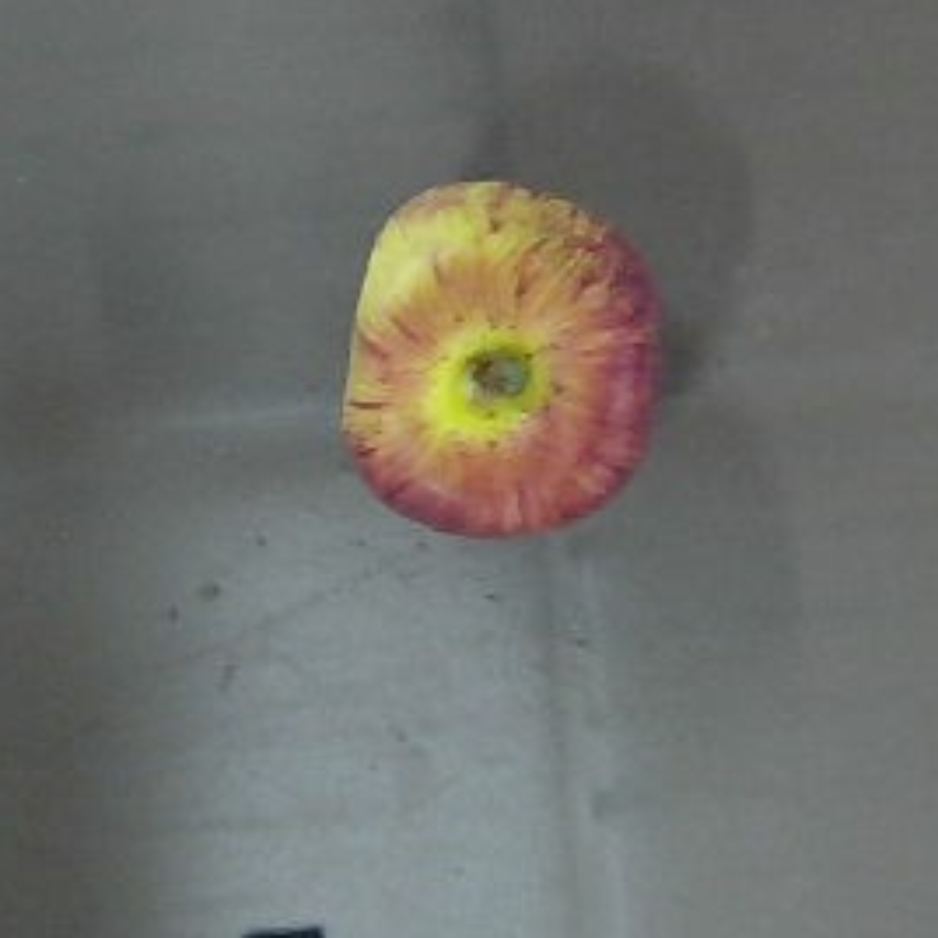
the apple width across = 5.6 cm
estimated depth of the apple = 30.2 cm
